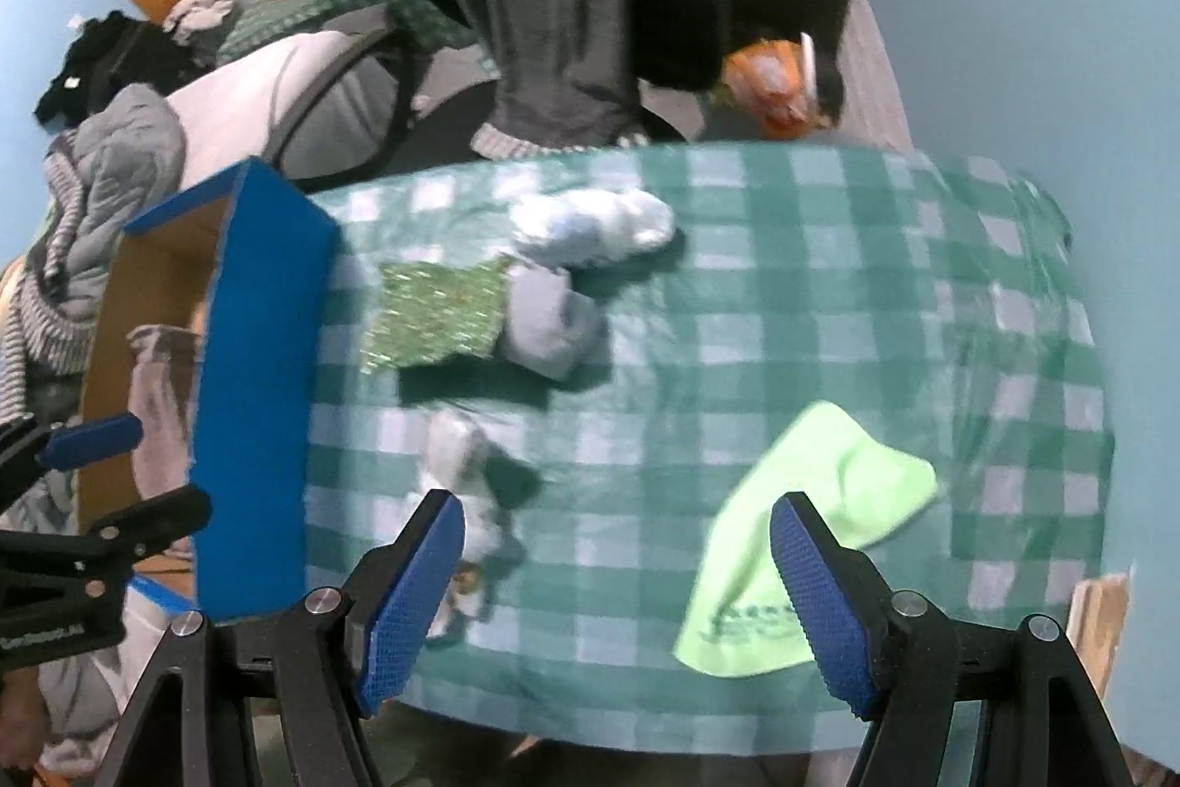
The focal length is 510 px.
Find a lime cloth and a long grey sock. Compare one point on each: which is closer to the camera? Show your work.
Lime cloth: at (741, 627), depth ≈ 24.3 cm
Long grey sock: at (553, 324), depth ≈ 27.3 cm
Comparison: 24.3 < 27.3
Closer to the camera: lime cloth
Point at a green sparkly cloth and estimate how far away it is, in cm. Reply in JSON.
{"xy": [438, 314], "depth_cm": 29.2}
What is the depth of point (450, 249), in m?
0.343
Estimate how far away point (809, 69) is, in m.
0.679
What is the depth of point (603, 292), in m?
0.315
